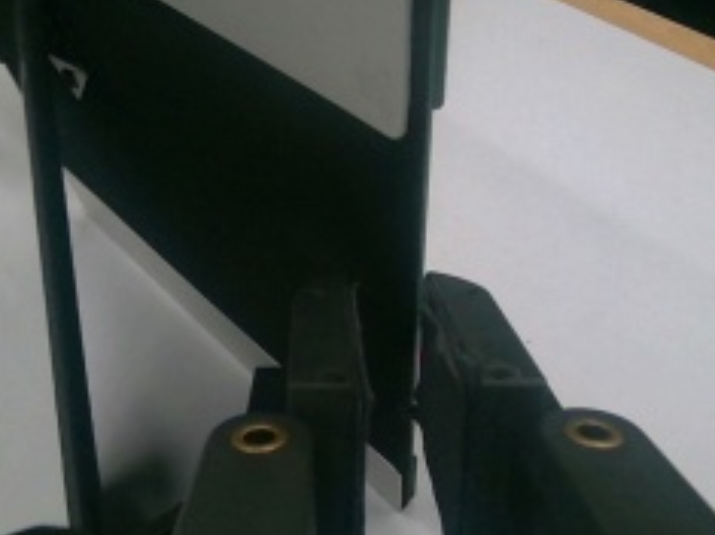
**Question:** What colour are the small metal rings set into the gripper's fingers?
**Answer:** The small metal rings are a brassy gold colour.

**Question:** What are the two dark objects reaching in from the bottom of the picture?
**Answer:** Gripper fingers

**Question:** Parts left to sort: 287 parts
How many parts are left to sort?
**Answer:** There are 287 parts left to sort.

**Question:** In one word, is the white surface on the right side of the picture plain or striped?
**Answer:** Plain

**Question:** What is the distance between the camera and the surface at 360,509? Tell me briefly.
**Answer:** The surface at 360,509 appears at a camera distance of 7.8 cm.

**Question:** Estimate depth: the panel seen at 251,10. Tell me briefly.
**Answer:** The camera is separated from the panel seen at 251,10 by 8.7 cm.

